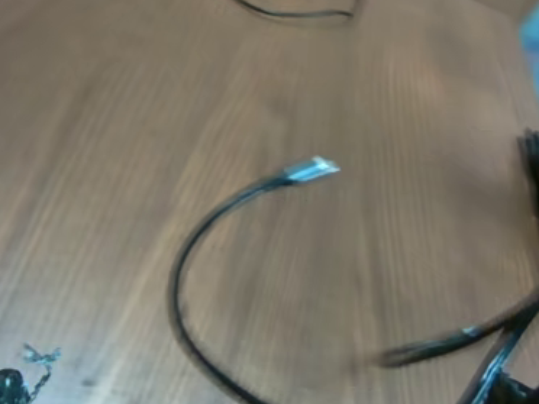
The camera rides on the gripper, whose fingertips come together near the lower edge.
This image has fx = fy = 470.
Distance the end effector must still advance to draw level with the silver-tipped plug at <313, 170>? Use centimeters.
36.1 centimeters

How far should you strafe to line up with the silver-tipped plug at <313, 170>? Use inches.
1.9 inches to the right

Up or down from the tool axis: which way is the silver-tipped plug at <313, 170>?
down

